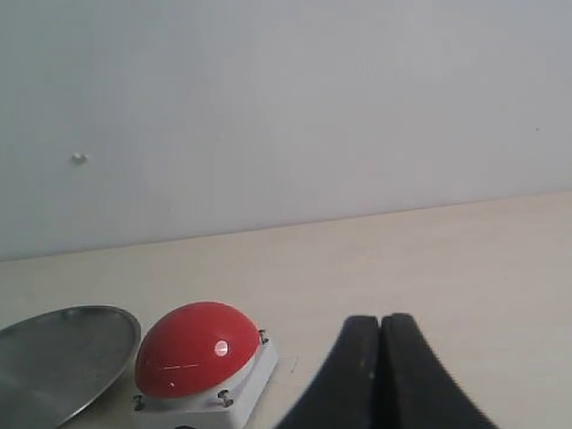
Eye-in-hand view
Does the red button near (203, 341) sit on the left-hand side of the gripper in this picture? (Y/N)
Y

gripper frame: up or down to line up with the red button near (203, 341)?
down

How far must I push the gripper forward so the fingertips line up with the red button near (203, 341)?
25.3 centimeters

